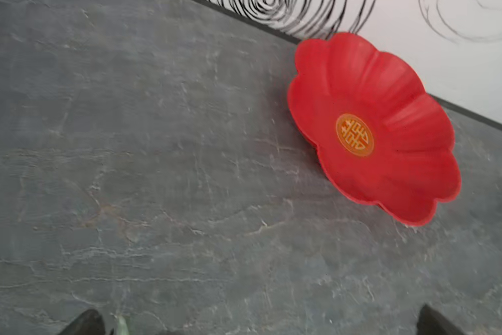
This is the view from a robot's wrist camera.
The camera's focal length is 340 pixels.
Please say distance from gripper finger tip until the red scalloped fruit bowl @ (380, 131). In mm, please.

Estimated at 424 mm.

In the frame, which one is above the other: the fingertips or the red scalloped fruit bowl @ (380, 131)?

The red scalloped fruit bowl @ (380, 131) appears above the fingertips in the frame.

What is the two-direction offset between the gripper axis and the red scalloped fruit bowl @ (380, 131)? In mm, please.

You'd move 171 mm to the right and 129 mm down.

